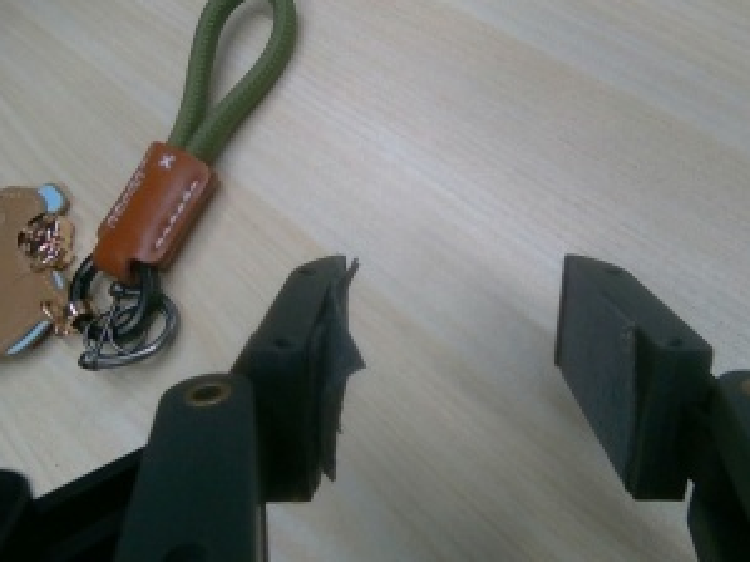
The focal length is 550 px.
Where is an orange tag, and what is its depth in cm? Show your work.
Position in the image: (149, 219)
Edges: (115, 276), (191, 155)
Size in the image = √((191 - 115)² + (276 - 155)²) = 143 px
Physical size ≈ 4.0 cm
Distance = focal length × physical size / size in the image = 550 × 4.0 / 143 = 15.4 cm
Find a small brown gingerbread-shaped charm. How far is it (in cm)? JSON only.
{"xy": [8, 277], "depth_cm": 16.4}
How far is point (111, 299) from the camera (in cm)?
15.7
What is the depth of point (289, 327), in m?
0.076
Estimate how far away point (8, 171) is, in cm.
18.2
